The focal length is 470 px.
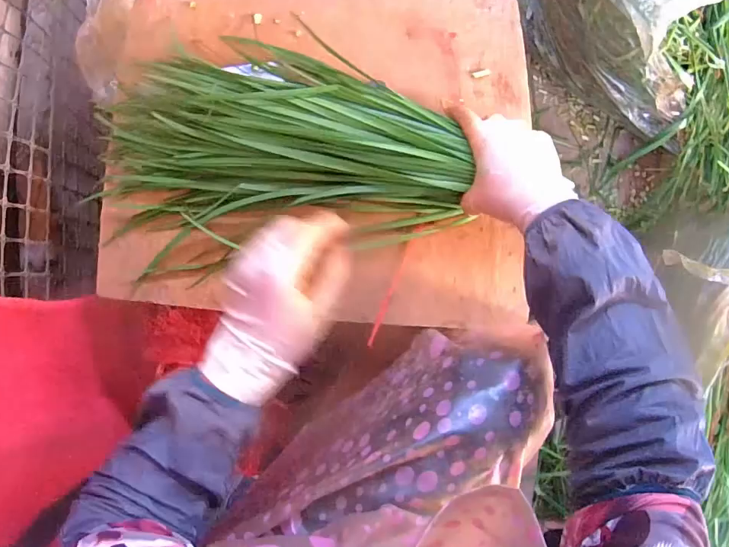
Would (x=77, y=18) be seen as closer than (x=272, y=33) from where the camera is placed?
No

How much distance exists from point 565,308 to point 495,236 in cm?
17.4

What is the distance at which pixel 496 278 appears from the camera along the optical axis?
1.483 feet

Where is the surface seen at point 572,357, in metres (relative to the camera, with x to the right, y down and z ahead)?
(0.139, 0.055, 0.283)

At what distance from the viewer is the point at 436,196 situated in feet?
1.423

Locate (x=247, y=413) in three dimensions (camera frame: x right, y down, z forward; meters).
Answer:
(-0.078, 0.099, 0.309)

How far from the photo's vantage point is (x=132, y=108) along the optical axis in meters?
0.426

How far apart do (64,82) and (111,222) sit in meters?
0.256

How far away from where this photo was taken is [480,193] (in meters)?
0.378

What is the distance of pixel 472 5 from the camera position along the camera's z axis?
447 millimetres

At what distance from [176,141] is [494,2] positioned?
379 millimetres

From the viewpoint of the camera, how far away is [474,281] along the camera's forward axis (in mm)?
452

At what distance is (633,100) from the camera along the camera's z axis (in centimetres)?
51.3

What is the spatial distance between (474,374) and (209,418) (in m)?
0.196

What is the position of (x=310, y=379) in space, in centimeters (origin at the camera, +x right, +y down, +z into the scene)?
(-8.3, 16.9, 73.0)

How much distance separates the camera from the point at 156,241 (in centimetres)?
44.4

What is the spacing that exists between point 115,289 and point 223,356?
213 millimetres

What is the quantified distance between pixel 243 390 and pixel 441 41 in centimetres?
38.9

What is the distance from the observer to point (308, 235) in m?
0.324
